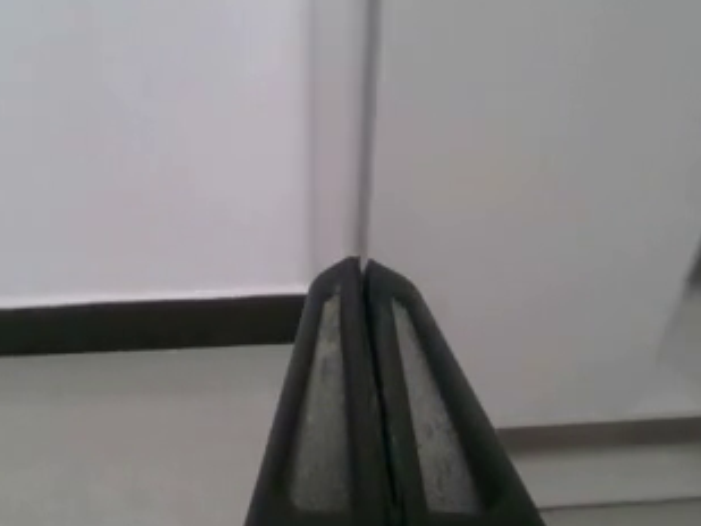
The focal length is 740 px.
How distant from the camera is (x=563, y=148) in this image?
0.509 meters

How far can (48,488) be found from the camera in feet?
2.468

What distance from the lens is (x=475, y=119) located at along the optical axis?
486mm

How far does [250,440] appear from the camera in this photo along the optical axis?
0.799 meters

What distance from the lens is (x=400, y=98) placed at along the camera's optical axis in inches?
18.42

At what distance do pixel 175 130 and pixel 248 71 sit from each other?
0.098 m

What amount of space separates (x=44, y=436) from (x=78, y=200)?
0.269m

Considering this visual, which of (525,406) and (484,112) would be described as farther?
(525,406)

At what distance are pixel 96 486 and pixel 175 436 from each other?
10.1 centimetres

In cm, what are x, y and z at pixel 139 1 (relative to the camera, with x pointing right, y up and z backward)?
(-19.8, 24.4, -69.0)

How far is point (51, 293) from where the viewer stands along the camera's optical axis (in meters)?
0.848

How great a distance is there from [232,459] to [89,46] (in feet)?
1.476

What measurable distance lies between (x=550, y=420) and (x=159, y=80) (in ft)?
1.629

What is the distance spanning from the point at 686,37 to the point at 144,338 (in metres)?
0.661

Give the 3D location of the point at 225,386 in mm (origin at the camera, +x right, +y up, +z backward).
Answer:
(-152, -148, -868)

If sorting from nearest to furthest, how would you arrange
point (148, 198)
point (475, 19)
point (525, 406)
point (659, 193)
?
point (475, 19) → point (659, 193) → point (525, 406) → point (148, 198)

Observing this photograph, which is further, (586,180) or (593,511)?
(593,511)

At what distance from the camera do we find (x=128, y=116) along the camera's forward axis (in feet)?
2.454

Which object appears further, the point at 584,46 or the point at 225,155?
the point at 225,155

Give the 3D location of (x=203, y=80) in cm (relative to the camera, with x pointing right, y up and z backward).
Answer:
(-14.9, 18.1, -73.8)

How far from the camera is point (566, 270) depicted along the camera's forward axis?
1.877 ft

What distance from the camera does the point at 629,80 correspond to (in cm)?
48.8

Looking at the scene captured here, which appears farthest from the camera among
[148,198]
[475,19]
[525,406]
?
[148,198]
